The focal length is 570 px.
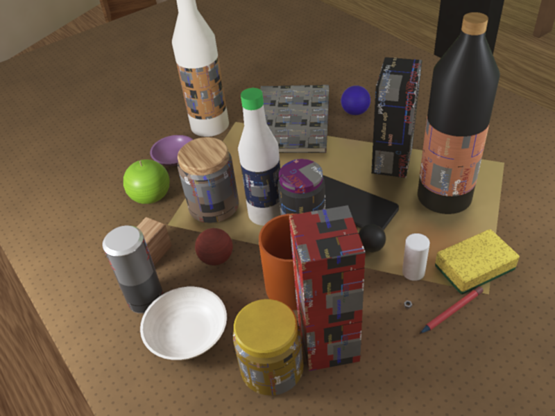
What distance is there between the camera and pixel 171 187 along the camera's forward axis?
1.016 metres

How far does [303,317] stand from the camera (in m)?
0.682

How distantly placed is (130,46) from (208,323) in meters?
0.856

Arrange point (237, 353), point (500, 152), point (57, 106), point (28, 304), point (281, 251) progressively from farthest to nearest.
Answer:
point (28, 304), point (57, 106), point (500, 152), point (281, 251), point (237, 353)

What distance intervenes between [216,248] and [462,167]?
38.2cm

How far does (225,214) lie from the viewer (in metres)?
0.933

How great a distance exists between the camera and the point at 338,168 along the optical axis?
1.019 meters

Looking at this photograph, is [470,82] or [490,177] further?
[490,177]

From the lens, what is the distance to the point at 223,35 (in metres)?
1.406

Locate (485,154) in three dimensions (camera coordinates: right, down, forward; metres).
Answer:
(0.367, -0.094, 1.015)

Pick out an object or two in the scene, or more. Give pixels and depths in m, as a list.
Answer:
- jar (208,179): 0.873 m
- sponge (476,261): 0.808 m
- ball (372,238): 0.844 m
- bowl (168,149): 1.087 m

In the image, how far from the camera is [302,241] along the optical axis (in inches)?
24.01

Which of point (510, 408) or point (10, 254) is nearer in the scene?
point (510, 408)

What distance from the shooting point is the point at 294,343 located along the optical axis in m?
0.673

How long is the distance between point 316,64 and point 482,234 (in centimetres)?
59.8

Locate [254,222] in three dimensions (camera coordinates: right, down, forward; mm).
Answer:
(-37, 24, 936)

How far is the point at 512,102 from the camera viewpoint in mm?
1120

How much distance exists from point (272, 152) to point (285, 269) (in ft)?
0.612
